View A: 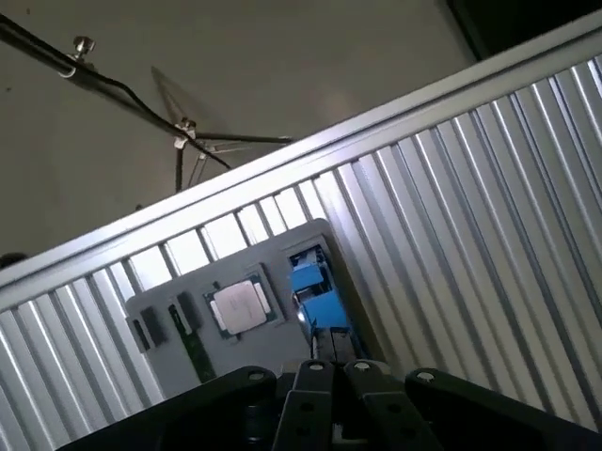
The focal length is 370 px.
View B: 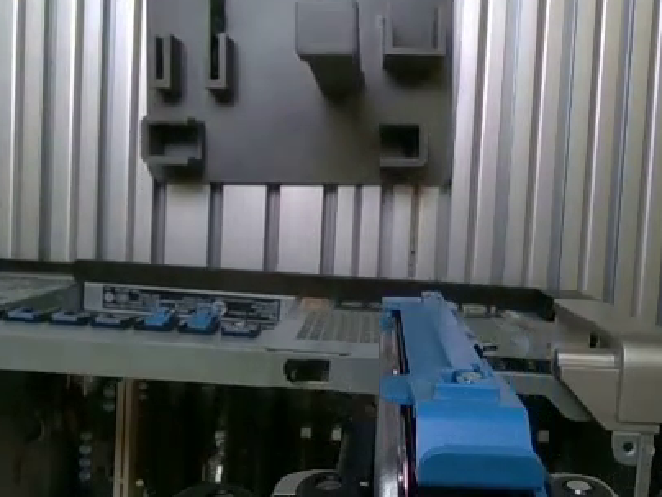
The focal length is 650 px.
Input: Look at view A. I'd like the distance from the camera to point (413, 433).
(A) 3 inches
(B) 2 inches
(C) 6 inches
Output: A
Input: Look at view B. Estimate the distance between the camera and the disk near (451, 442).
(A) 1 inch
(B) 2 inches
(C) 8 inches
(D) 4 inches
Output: D
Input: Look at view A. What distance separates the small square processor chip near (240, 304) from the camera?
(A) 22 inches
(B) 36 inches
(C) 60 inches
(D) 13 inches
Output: D
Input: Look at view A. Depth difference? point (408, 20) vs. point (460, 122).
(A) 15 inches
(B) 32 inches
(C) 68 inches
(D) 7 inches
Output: B
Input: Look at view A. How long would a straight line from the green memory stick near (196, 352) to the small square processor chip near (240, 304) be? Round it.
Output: 2 inches
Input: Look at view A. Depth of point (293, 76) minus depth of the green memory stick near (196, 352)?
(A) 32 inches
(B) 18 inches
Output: A
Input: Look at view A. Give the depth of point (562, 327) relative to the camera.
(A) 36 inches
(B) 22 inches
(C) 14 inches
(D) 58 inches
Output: C
